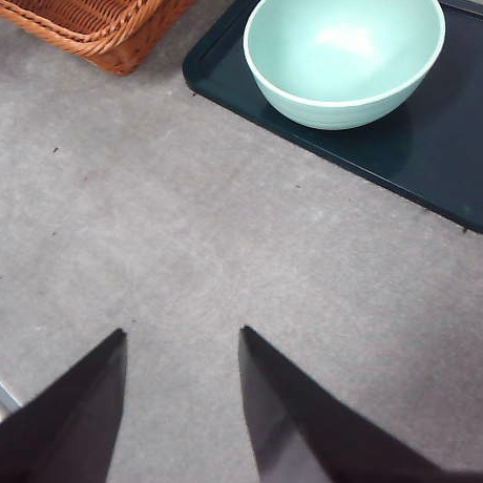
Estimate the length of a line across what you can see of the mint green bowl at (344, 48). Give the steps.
Real span ≈ 11.4 cm
Opposite edges: (245, 54), (439, 54)
Span in pixels = 439 - 245 = 194 px
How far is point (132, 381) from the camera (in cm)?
29.5
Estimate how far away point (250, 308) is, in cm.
29.7
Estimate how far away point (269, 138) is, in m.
0.349
